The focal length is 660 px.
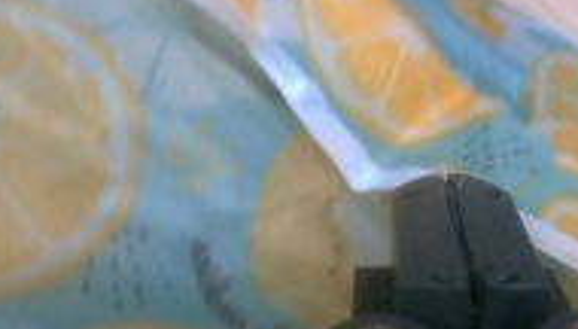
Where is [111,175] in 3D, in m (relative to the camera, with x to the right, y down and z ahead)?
(-0.051, 0.003, 0.201)

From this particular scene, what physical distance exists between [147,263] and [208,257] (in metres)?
0.02

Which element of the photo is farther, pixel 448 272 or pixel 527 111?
pixel 527 111

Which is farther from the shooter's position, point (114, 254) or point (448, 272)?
point (114, 254)

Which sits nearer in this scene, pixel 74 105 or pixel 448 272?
pixel 448 272

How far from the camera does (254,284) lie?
0.18m

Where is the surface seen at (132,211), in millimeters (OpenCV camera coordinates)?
(-44, 14, 195)

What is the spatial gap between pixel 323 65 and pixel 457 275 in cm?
13.6

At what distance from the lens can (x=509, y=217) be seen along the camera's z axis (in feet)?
0.31

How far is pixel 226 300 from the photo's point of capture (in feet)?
0.60

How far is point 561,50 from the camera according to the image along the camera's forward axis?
0.694 ft

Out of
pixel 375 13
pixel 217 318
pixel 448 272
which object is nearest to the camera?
pixel 448 272

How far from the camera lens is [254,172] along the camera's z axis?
0.656 feet

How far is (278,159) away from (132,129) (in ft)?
0.15

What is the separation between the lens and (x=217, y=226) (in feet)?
0.63

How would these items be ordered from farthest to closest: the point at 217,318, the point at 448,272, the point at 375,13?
the point at 375,13
the point at 217,318
the point at 448,272

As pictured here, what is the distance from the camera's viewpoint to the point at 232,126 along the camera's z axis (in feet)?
0.68

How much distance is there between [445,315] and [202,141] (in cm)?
13.6

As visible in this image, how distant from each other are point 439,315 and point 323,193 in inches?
4.59

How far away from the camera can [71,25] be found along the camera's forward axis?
0.728 ft

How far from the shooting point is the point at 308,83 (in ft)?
0.68

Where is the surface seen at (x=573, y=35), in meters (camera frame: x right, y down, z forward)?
(0.106, -0.048, 0.235)
